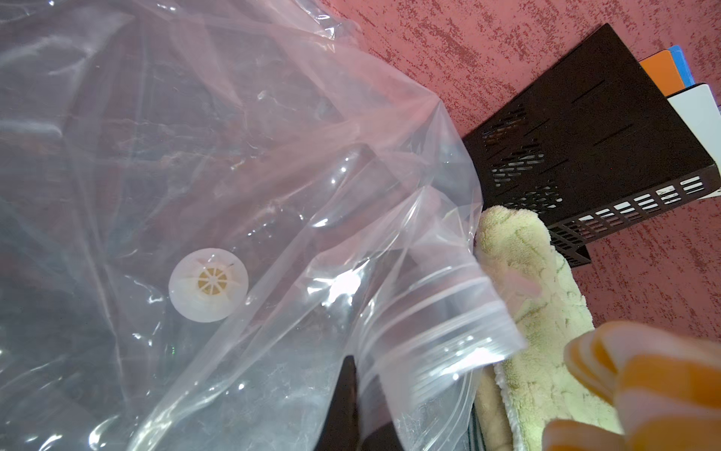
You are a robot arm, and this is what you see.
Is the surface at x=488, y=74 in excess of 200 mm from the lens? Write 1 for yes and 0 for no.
1

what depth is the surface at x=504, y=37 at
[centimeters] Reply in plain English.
The z-distance from the camera to the surface at x=504, y=37 is 41.4 cm.

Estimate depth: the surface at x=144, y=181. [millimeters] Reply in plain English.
Looking through the camera, the surface at x=144, y=181 is about 204 mm away.

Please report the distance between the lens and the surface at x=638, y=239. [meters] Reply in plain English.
The estimated depth of the surface at x=638, y=239 from the camera is 0.588 m.

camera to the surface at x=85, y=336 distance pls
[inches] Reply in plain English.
The surface at x=85, y=336 sits 6.1 in from the camera.

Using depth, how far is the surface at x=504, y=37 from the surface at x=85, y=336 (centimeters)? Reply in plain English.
distance from the surface at x=504, y=37 to the surface at x=85, y=336 is roughly 59.8 cm

